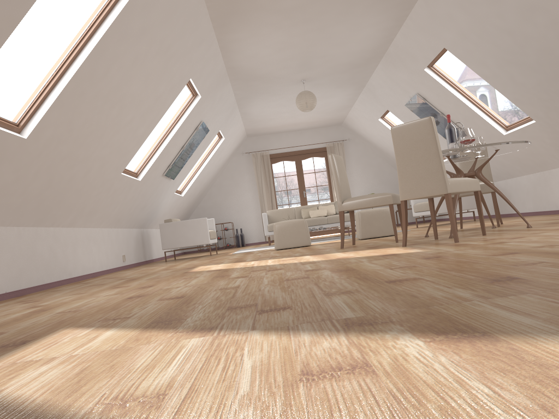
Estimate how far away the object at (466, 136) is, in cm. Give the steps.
Endpoints: (467, 127), (467, 145)
Real span ~ 16.1 cm
Apparent span = 145 - 127 = 18 px
Focal length ~ 480 px
Distance = focal length * real span / apparent span = 480 * 16.1 / 18 = 429.3 cm
